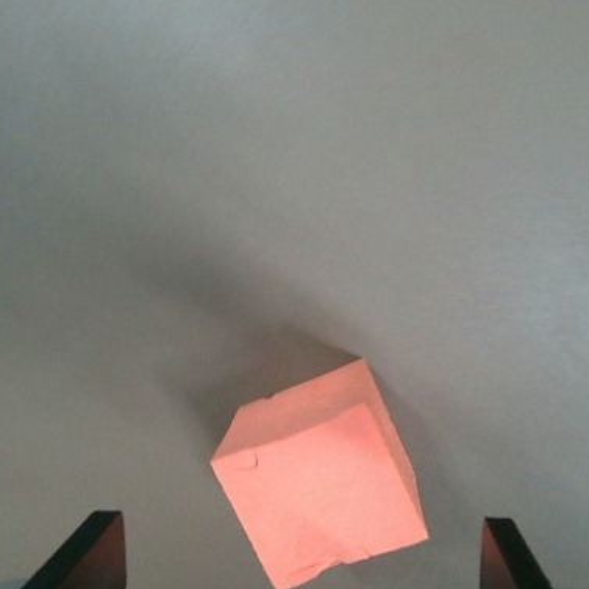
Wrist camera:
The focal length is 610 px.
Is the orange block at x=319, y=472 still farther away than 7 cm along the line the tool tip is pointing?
No
